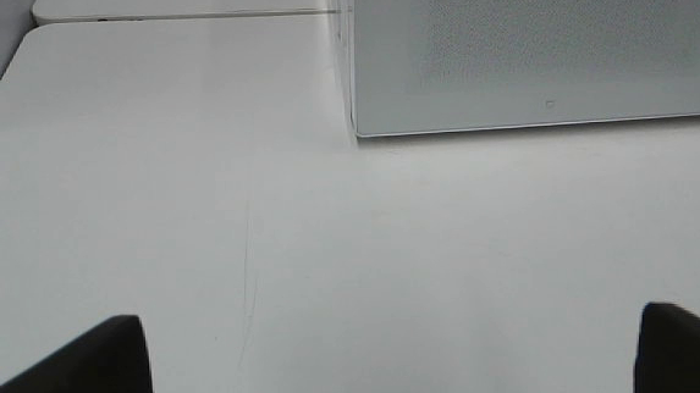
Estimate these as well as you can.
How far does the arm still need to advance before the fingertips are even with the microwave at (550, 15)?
around 0.346 m
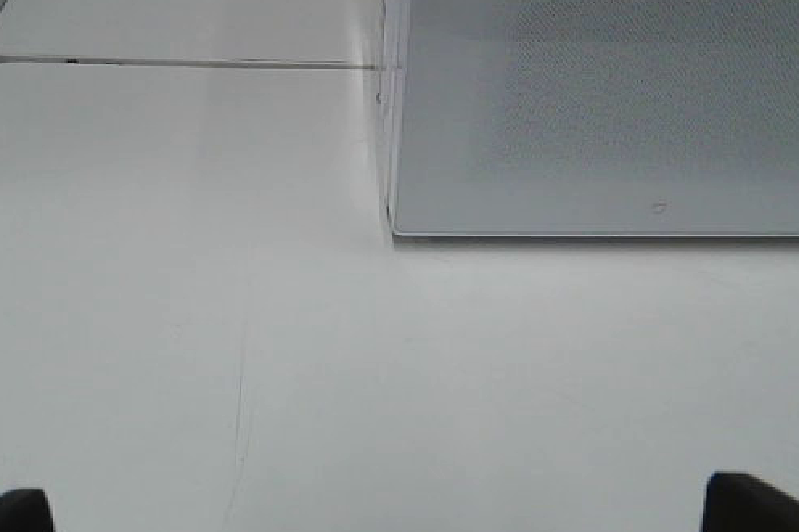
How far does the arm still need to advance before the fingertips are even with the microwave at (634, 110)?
around 0.376 m
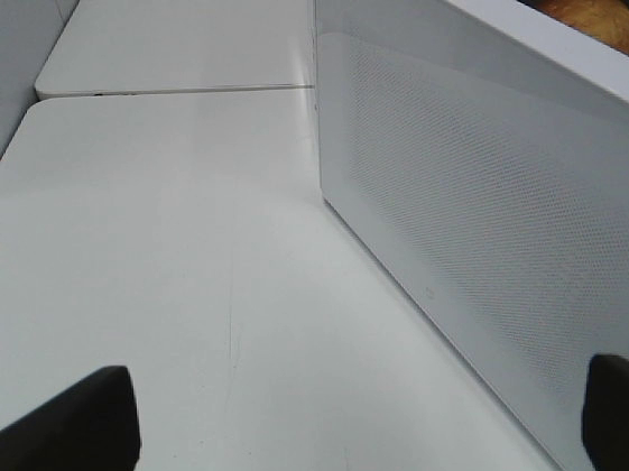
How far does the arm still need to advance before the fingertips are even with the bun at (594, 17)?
around 0.367 m
